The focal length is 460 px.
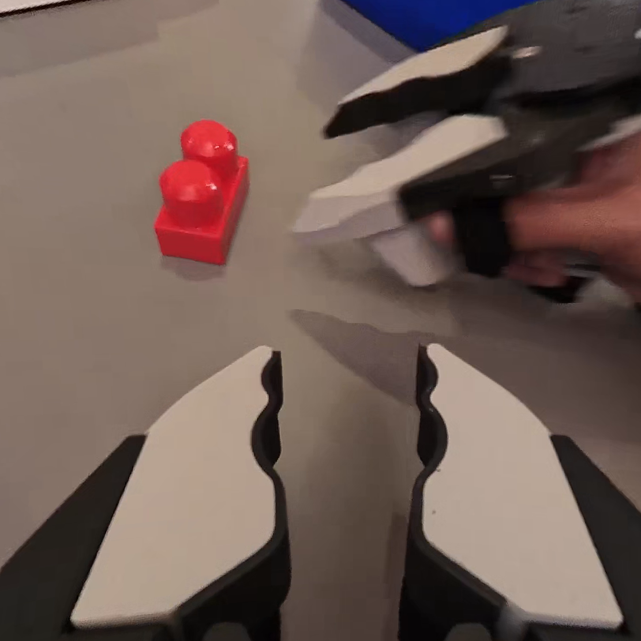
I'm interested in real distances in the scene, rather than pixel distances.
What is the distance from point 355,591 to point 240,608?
0.11m

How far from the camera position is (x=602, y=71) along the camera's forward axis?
0.488 feet

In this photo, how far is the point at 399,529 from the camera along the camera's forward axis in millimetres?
173

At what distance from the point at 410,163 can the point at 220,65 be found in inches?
9.31

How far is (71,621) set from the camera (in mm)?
58

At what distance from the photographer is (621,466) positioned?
19.7 centimetres

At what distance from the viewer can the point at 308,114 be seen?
0.34 metres

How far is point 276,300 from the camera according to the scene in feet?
0.78

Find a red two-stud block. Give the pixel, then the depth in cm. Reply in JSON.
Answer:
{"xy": [199, 202], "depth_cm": 22.3}

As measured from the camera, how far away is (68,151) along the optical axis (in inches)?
11.30

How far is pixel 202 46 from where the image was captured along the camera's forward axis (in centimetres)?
37.1

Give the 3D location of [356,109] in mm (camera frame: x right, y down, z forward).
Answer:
(19, -99, 242)

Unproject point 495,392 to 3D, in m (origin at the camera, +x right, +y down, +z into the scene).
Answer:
(0.040, 0.017, 0.101)
